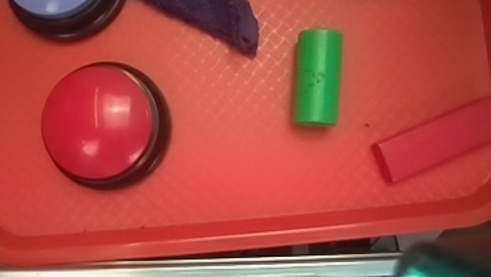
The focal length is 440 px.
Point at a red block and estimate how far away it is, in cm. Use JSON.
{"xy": [439, 137], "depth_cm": 30.0}
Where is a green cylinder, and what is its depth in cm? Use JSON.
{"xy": [318, 77], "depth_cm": 28.6}
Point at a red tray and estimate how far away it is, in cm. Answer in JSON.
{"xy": [228, 201], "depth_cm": 30.4}
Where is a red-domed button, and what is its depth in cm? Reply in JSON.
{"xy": [102, 123], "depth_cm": 27.5}
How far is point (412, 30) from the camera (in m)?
0.316
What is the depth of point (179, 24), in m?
0.312
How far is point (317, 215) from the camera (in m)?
0.304
